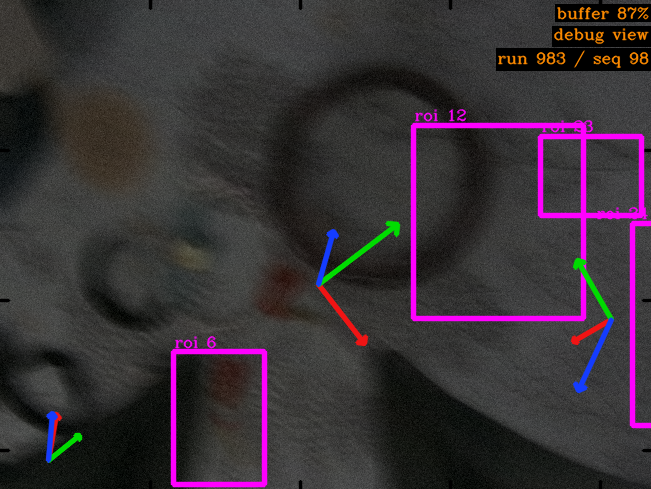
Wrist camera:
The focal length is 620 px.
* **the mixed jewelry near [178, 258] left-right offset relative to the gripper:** 0.045 m to the left
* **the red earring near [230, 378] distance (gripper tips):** 0.106 m
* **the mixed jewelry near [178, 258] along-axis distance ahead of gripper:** 0.083 m
